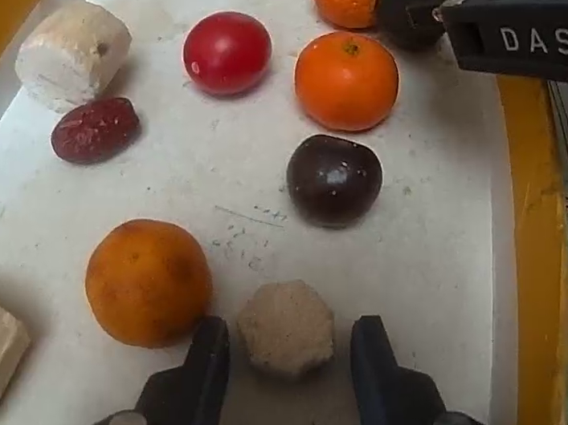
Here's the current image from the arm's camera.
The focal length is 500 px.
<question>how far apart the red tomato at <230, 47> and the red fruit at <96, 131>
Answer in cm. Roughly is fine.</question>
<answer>Approx. 5 cm.</answer>
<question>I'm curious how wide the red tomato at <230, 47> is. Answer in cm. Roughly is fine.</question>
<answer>Approx. 3 cm.</answer>
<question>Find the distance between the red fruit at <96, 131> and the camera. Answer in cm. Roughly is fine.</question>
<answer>Approx. 15 cm.</answer>
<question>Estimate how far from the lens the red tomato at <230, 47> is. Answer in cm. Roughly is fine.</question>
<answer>Approx. 16 cm.</answer>
